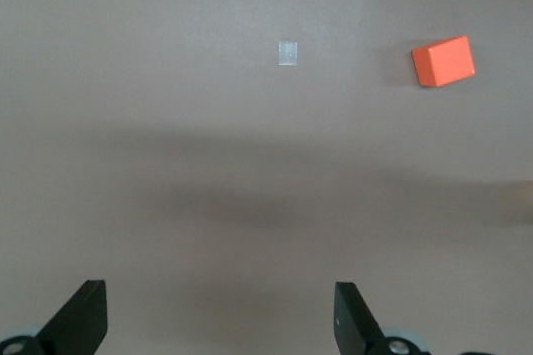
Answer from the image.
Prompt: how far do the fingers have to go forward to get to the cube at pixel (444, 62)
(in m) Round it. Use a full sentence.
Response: The fingertips would draw even with the cube at pixel (444, 62) after a forward move of 0.31m.

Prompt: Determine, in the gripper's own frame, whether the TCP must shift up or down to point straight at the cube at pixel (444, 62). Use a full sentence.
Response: In the gripper's own frame, pointing straight at the cube at pixel (444, 62) requires the gripper to move up.

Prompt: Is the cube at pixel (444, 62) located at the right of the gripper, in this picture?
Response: Yes.

